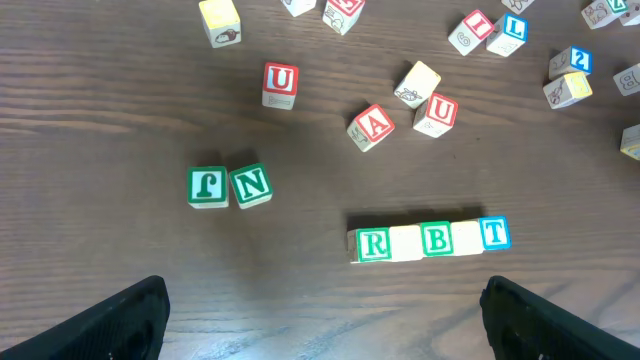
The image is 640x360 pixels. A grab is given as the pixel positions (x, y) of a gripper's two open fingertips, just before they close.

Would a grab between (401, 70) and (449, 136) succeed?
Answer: Yes

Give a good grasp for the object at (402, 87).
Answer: [[404, 69], [441, 141]]

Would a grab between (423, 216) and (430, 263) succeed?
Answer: Yes

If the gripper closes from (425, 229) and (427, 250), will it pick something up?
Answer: No

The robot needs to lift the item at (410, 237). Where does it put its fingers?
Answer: [[420, 213], [428, 268]]

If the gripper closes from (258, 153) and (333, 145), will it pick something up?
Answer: No

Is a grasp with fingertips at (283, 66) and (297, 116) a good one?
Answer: Yes

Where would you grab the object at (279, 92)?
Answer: [[252, 87], [305, 95]]

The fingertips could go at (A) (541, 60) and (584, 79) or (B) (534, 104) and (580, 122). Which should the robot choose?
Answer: A

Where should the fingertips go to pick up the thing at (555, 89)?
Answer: [[536, 86], [581, 103]]

